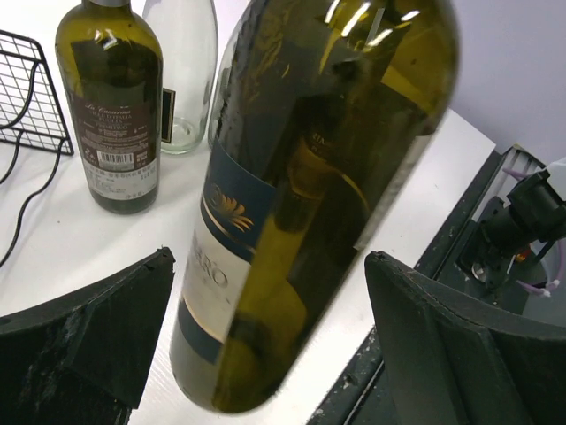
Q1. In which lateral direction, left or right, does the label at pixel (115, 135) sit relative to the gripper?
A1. left

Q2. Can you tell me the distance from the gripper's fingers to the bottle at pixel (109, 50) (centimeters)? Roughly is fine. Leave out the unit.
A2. 20

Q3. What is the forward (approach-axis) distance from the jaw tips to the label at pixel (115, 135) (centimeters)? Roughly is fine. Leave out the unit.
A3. 15

